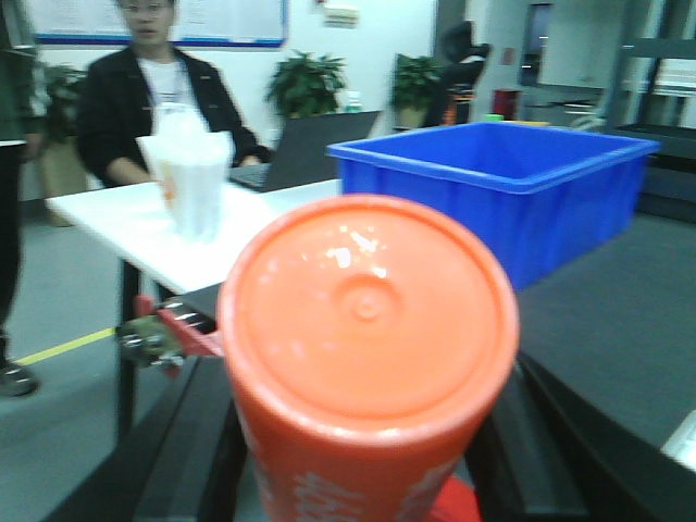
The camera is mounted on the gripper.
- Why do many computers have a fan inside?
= The fan moves air through the computer to keep its parts from overheating.
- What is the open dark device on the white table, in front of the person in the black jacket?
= It is a laptop.
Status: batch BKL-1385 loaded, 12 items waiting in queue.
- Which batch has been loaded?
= Batch BKL-1385
- closer one? the spot located at (x=369, y=326) / the spot located at (x=152, y=98)
= spot located at (x=369, y=326)
- Which sits in front relative to the camera, the surface at (x=381, y=144) or the surface at (x=145, y=75)?
= surface at (x=381, y=144)
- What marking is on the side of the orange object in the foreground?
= White lettering
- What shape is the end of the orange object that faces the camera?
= The end facing the camera is round.
